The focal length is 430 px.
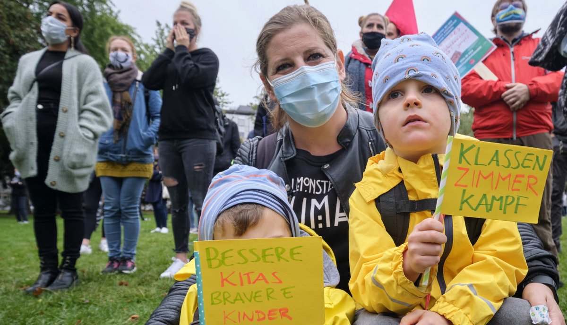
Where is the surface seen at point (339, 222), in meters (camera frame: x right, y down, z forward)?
(0.25, 0.26, 1.86)

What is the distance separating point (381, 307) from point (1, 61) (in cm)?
1610

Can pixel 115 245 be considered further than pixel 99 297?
Yes

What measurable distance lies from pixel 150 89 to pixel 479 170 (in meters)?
3.51

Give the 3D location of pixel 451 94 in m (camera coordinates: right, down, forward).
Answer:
(0.58, -0.24, 1.47)

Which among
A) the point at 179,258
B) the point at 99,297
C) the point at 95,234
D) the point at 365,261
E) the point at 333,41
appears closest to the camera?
the point at 365,261

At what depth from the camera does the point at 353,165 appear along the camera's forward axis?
1.90 m

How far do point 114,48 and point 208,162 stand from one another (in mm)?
1674

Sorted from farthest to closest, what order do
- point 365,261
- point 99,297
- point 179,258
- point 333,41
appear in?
point 179,258, point 99,297, point 333,41, point 365,261

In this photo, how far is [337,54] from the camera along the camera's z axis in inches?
87.2

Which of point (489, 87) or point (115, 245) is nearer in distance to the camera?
point (489, 87)

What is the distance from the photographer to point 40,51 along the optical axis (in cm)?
346

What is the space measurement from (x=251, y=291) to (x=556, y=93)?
2969 millimetres

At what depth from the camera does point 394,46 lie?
1.63m

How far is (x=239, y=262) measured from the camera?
117 centimetres

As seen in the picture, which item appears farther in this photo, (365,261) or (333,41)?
(333,41)

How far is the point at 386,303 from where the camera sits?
1.29m

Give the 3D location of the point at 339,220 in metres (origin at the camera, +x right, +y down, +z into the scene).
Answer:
(0.24, 0.26, 1.86)

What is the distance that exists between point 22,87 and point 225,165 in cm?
298

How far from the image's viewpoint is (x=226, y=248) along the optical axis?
3.83 ft

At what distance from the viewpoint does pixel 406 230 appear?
145cm

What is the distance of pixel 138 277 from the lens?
3.74 meters

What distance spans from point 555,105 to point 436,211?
4.27 metres
